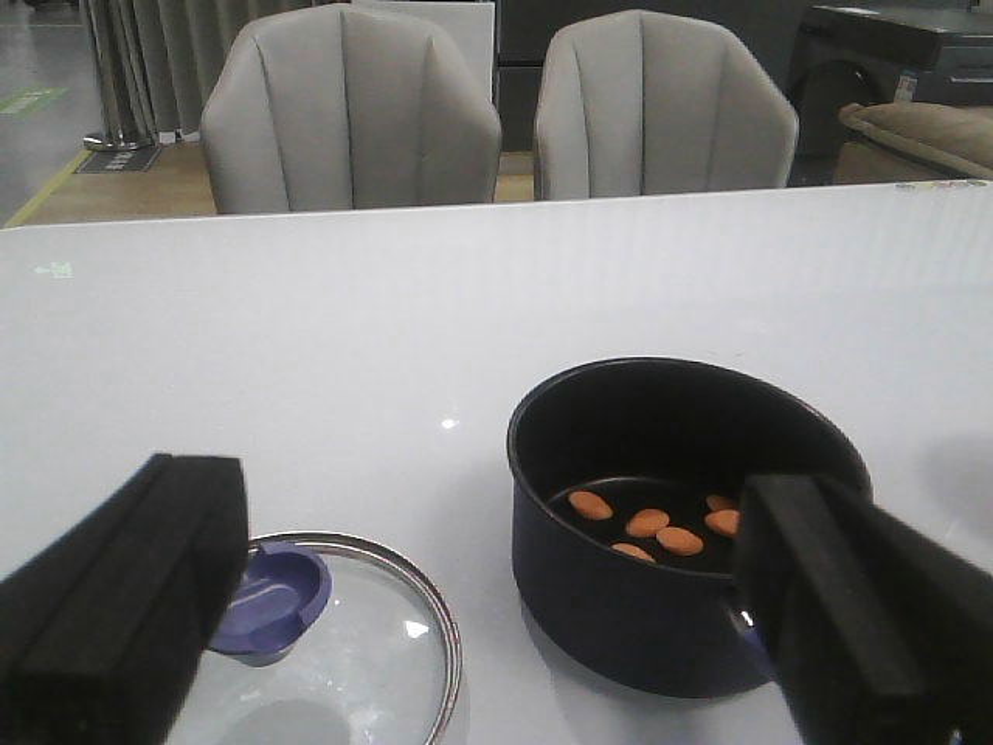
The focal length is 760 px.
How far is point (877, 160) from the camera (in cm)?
175.0
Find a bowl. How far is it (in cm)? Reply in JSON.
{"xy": [663, 433], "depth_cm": 46.0}
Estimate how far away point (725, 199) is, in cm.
95.6
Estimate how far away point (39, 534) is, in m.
0.431
